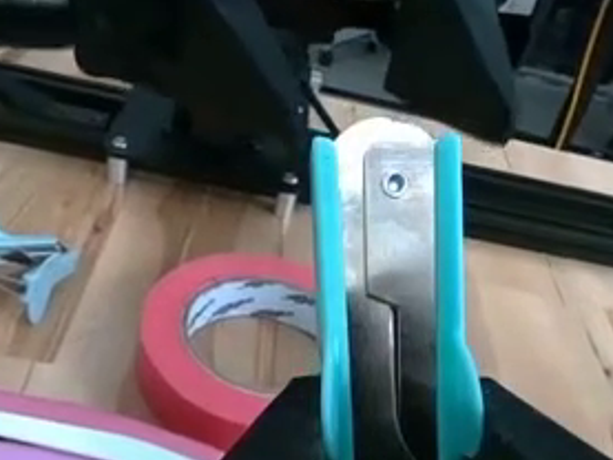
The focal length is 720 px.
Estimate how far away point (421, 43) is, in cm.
20.5
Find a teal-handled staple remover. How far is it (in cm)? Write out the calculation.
Pixel: (401, 401)
Edges: (319, 309), (463, 303)
Size in the image = sqrt((463 - 319)**2 + (309 - 303)**2) = 144 px
Actual size ~ 2.1 cm
Depth = focal length * actual size / size in the image = 720 * 2.1 / 144 = 10.5 cm
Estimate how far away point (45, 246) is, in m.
0.362
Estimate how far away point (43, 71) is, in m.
0.489
